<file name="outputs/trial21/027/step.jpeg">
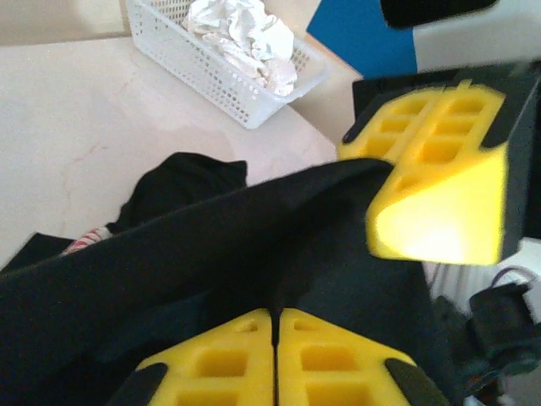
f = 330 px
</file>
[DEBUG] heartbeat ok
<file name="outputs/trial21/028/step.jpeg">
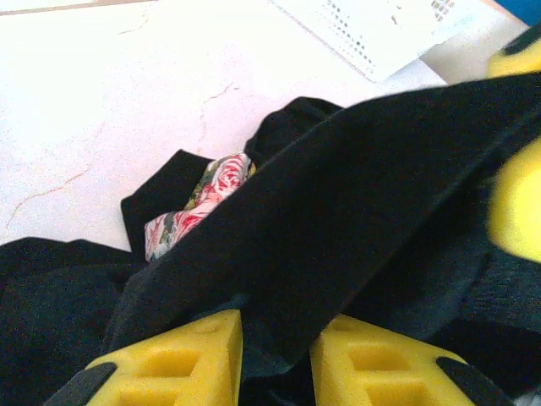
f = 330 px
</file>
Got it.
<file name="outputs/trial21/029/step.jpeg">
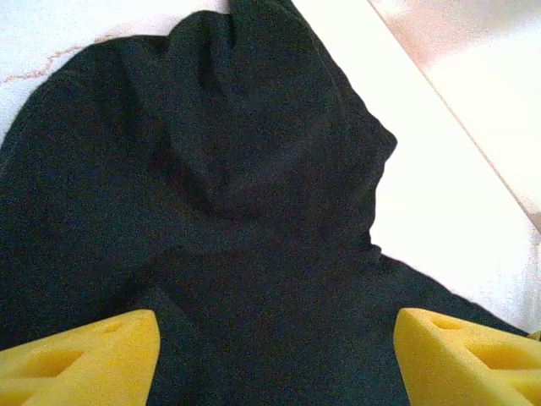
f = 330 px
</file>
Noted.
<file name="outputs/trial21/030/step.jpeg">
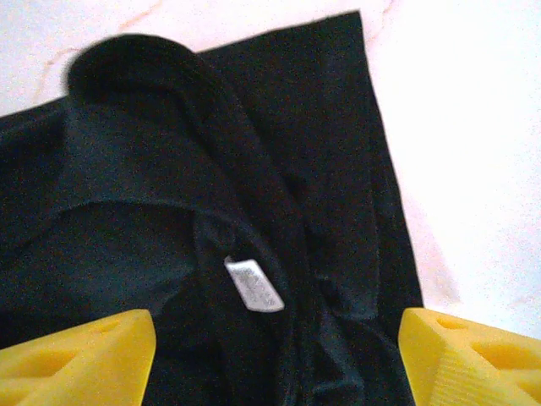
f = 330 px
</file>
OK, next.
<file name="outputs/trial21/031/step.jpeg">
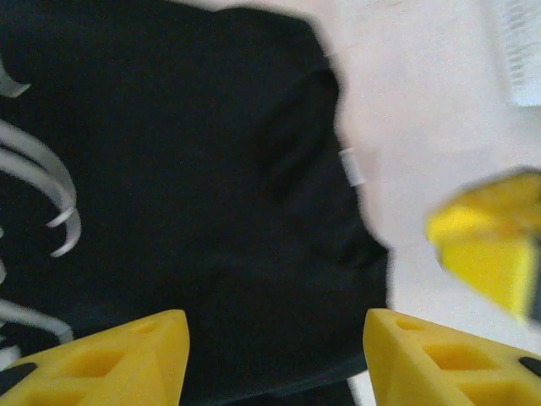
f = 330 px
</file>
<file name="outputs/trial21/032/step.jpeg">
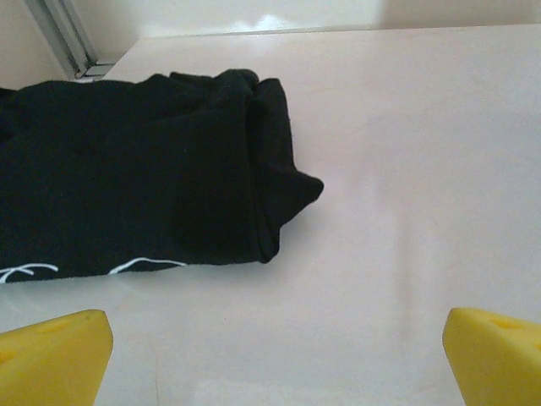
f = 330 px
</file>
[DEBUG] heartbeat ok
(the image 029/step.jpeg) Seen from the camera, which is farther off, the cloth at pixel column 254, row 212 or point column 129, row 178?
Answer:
cloth at pixel column 254, row 212
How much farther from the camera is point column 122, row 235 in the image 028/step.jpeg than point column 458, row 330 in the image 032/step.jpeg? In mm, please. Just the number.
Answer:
241
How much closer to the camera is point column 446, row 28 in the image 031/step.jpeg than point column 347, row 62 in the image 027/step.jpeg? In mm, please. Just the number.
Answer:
264
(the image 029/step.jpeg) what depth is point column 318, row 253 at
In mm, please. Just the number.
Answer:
232
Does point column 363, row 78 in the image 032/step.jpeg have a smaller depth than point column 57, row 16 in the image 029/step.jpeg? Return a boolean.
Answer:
False
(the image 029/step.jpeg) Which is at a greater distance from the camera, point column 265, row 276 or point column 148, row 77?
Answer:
point column 265, row 276
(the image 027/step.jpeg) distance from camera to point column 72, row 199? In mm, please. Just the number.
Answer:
377
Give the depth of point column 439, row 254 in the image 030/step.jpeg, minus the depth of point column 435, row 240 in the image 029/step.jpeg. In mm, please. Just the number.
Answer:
-163
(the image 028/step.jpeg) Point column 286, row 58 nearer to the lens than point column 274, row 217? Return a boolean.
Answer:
False
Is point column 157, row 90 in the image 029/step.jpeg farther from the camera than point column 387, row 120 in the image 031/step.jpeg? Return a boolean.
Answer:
False
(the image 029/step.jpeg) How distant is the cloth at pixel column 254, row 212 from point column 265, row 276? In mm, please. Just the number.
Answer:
39
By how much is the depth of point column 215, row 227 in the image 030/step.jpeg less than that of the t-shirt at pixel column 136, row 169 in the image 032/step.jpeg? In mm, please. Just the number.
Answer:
22
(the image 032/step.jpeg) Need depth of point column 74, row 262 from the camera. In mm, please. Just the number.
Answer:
171
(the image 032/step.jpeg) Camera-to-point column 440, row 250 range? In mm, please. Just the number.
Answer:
183
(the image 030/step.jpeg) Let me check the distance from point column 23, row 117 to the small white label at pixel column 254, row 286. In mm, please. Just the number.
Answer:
157
